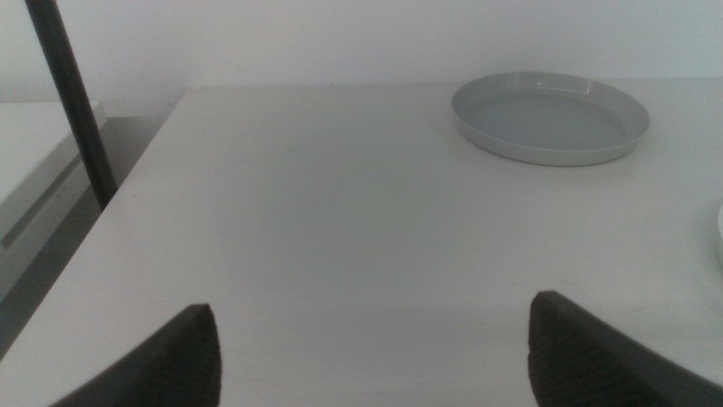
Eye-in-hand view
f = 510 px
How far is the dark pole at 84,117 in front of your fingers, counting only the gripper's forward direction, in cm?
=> 30.8 cm
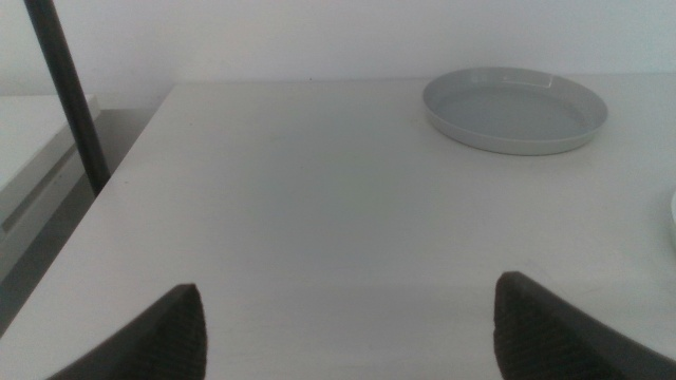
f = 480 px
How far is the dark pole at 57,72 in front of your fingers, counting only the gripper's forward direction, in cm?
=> 29.3 cm
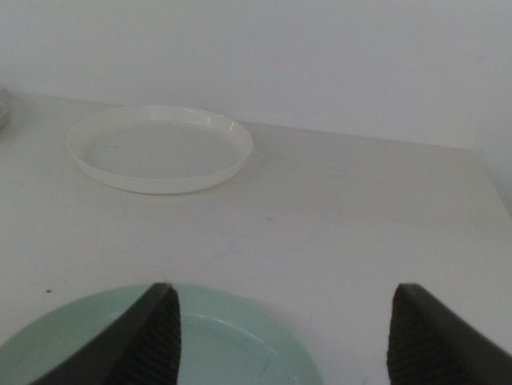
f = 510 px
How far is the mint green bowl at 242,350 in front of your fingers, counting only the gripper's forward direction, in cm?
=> 15.0 cm
